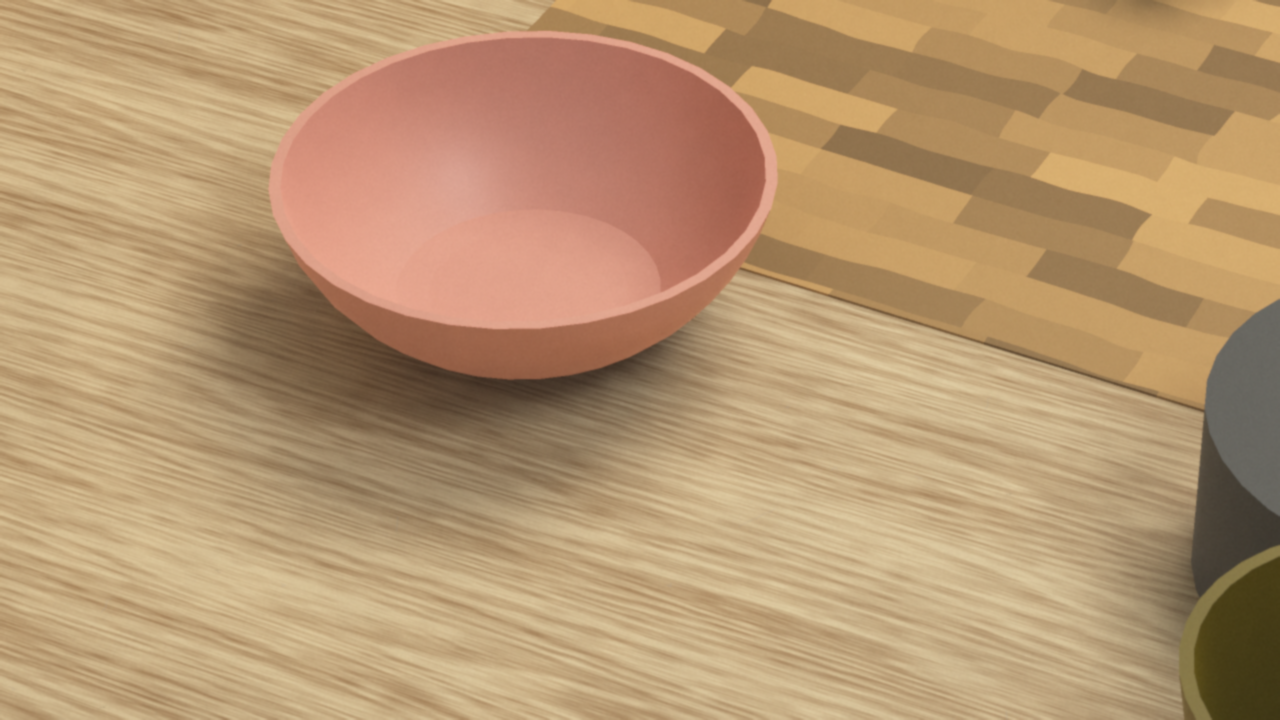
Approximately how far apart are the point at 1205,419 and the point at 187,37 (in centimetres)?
35.4

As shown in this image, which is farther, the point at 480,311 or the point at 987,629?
the point at 480,311

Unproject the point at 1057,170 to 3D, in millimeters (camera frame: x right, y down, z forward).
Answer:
(113, -51, 1110)

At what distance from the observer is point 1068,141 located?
112.1cm

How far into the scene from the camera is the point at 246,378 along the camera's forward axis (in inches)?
41.22

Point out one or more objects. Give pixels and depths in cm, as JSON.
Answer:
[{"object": "bowl", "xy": [524, 199], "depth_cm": 109.3}]

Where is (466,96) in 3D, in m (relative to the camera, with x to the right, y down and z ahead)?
(-0.046, -0.070, 1.093)

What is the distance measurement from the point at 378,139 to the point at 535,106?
44 mm

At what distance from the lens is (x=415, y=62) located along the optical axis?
1086mm

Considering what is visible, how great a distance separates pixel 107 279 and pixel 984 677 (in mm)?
271

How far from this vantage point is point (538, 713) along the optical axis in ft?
3.110

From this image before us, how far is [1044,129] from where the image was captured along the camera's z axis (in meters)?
1.126

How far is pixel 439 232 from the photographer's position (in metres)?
1.085

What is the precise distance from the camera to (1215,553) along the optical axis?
95.5 cm

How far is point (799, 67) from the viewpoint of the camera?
1.151 meters

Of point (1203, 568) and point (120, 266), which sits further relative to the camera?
point (120, 266)

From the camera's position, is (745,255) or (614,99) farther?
(614,99)

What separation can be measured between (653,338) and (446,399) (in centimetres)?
5.9
